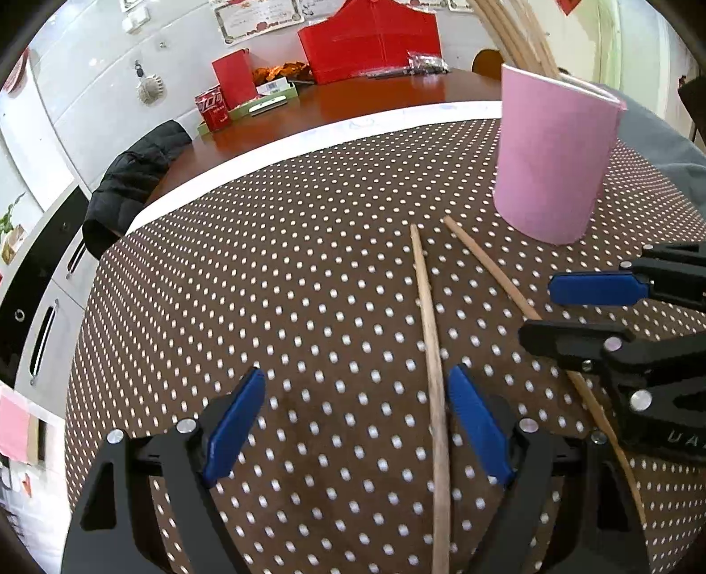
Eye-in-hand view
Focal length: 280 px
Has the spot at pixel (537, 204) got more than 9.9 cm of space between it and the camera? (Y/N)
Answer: Y
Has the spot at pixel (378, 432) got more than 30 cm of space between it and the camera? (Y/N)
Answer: N
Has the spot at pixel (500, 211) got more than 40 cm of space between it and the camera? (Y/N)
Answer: N
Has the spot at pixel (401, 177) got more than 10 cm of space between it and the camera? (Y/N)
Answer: Y
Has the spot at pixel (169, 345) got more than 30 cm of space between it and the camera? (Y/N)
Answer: N
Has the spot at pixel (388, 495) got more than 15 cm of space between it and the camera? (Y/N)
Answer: N
